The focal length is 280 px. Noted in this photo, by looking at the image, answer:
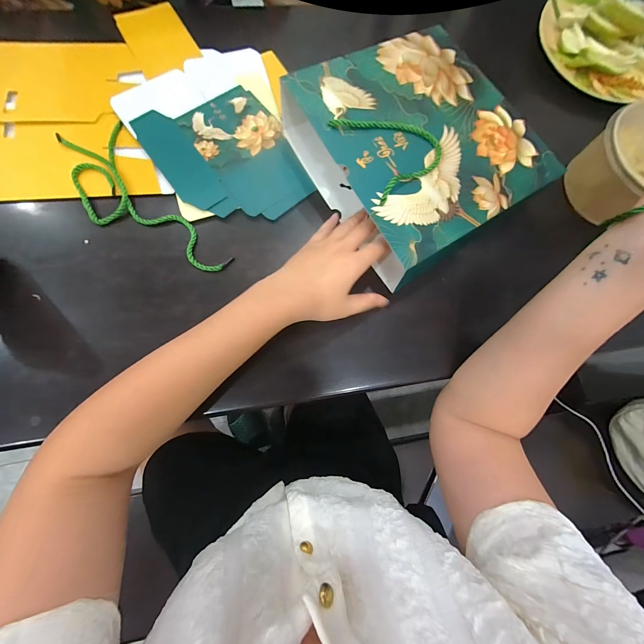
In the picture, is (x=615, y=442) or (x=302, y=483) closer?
(x=302, y=483)

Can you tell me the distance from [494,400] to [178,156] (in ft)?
1.506

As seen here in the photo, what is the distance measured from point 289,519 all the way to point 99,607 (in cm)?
15.1

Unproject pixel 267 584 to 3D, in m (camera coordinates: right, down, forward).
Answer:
(-0.042, 0.202, 0.212)

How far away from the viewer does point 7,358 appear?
30.2cm

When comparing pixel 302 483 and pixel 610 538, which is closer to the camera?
pixel 302 483

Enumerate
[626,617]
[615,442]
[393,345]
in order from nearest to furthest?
[626,617]
[393,345]
[615,442]

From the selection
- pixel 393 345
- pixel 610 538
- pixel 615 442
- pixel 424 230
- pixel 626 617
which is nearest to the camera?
pixel 626 617

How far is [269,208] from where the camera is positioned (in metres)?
0.351

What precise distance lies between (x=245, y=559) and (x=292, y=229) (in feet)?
1.091

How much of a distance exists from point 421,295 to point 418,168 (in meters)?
0.142

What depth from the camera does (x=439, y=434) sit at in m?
0.313

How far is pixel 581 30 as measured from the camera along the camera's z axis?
1.388 feet

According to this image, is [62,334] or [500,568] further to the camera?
[62,334]

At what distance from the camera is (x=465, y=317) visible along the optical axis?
34.2 centimetres

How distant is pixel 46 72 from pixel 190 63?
17.3cm

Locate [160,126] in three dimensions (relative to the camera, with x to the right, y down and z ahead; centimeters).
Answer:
(-20.4, -24.7, 34.9)

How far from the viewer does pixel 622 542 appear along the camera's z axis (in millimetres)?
819

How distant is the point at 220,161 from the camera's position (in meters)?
0.351

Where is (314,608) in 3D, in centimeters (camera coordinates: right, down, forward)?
(-0.5, 18.6, 17.9)

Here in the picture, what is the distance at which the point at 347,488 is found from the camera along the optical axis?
0.999ft

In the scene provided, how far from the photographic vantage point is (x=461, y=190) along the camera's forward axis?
30.7 centimetres

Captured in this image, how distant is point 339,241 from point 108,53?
0.403m
